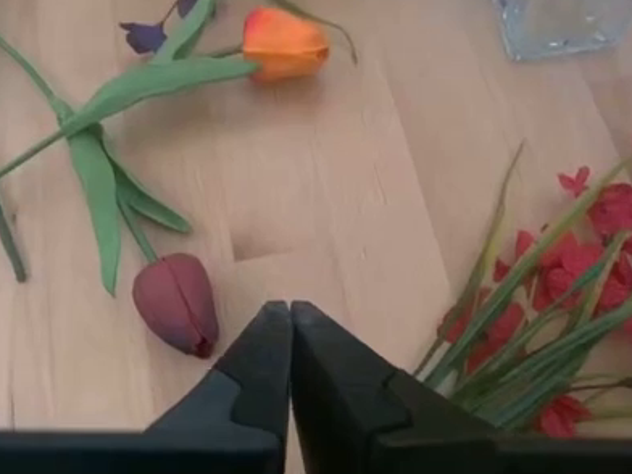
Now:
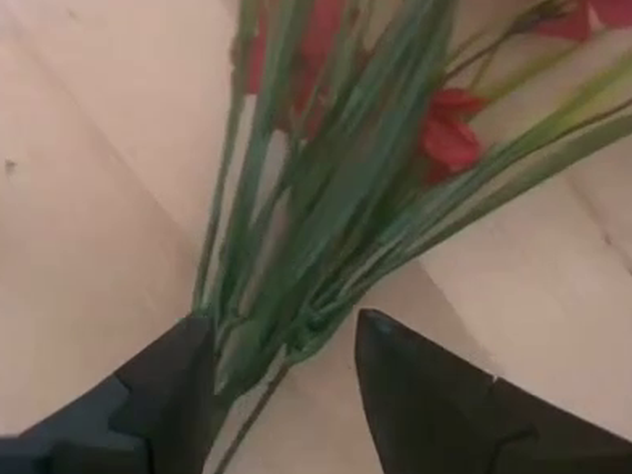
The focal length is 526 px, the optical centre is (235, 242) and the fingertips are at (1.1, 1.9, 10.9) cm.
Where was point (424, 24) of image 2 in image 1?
[566, 355]
